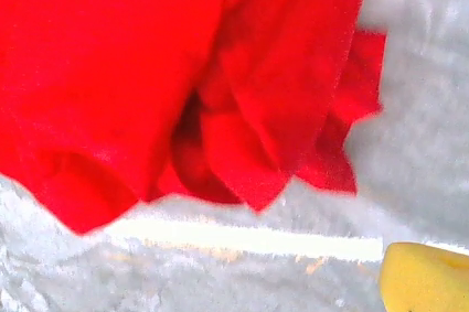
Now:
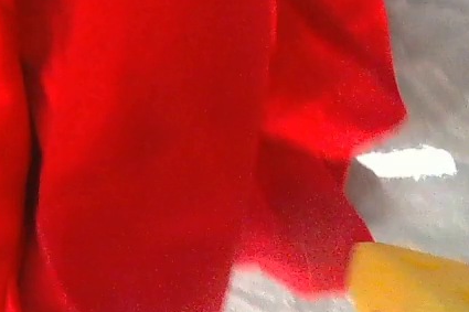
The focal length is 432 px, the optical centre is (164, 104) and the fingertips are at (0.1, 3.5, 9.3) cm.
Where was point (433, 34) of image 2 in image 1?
[398, 81]
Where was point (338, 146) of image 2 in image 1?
[351, 118]
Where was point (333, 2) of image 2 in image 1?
[364, 57]
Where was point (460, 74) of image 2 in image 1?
[405, 102]
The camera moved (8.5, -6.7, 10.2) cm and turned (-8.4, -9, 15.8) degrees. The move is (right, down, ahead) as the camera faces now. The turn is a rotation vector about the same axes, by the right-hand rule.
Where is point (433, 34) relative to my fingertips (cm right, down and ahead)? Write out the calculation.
In image 1: (398, 81)
Lens distortion: small
Without the rotation = (398, 81) rotated by (8.4, 9, -15.8) degrees = (476, -71)
Shift in y = -71 − 34 = -105 px
Pixels from centre = -71 − 104 = -175 px
Depth = (focal length × move down − pixels from centre × move ahead) / shift = (432 × (-6.7) − (-175) × 10.2) / (-105) = (-2894.4 − (-1785)) / (-105) = -1109.4 / (-105) = 10.6 cm
Right of the camera = (x − centre x) × depth / focal length = (433 − 164) × 10.6 / 432 = 6.6 cm
Down from the camera = (y − centre y) × depth / focal length = (34 − 104) × 10.6 / 432 = -1.7 cm
From the fingertips = (right, down, depth) − fingertips = (6.6, -1.7, 10.6) − (0.1, 3.5, 9.3) = (6.5, -5.2, 1.3) cm
Between the fingers? no
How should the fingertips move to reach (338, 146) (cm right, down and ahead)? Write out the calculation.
In image 1: (351, 118)
Lens distortion: small
Without the rotation = (351, 118) rotated by (8.4, 9, -15.8) degrees = (428, -13)
Shift in y = -13 − 146 = -159 px
Pixels from centre = -13 − 104 = -117 px
Depth = (focal length × move down − pixels from centre × move ahead) / shift = (432 × (-6.7) − (-117) × 10.2) / (-159) = (-2894.4 − (-1193.4)) / (-159) = -1701 / (-159) = 10.7 cm
Right of the camera = (x − centre x) × depth / focal length = (338 − 164) × 10.7 / 432 = 4.3 cm
Down from the camera = (y − centre y) × depth / focal length = (146 − 104) × 10.7 / 432 = 1.0 cm
From the fingertips = (right, down, depth) − fingertips = (4.3, 1.0, 10.7) − (0.1, 3.5, 9.3) = (4.2, -2.5, 1.4) cm
Between the fingers? no
